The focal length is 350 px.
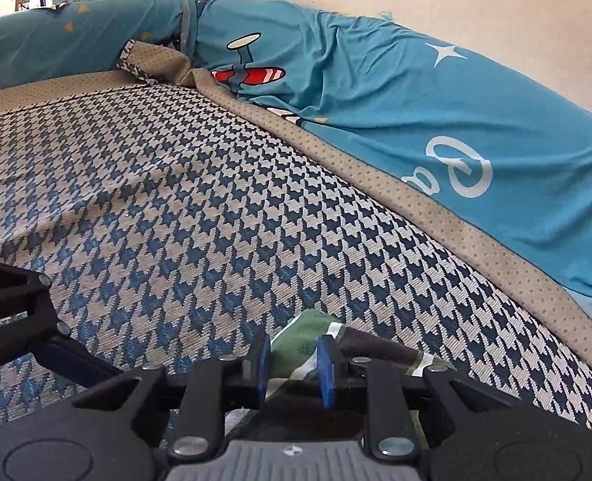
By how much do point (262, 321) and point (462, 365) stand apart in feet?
0.408

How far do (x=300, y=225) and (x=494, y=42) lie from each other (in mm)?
323

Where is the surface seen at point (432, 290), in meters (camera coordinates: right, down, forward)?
(0.099, 0.035, 0.237)

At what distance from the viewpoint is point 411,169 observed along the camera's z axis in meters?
0.332

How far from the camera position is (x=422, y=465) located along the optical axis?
47mm

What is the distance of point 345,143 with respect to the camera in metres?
0.373

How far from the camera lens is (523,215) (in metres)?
0.264

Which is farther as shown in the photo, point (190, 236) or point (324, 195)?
point (324, 195)

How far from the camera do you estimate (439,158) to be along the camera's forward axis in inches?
12.26

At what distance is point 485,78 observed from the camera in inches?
11.04

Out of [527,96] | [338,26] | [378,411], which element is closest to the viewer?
[378,411]

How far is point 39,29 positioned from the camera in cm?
37.9

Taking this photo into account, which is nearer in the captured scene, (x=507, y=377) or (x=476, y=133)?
(x=507, y=377)

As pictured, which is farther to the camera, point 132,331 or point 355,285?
point 355,285

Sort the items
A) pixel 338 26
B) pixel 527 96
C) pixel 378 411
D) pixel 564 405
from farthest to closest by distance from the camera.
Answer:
pixel 338 26, pixel 527 96, pixel 564 405, pixel 378 411

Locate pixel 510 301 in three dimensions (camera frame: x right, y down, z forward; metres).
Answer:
(0.176, 0.047, 0.245)

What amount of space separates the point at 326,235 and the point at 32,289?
0.206 metres

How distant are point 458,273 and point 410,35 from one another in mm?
267

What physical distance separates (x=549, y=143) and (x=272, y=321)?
0.277 meters

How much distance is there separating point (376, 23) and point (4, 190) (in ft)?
1.463

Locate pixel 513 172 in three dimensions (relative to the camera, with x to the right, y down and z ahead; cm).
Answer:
(19.4, -6.3, 26.6)

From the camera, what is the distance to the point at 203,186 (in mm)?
299

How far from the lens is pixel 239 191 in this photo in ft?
0.989
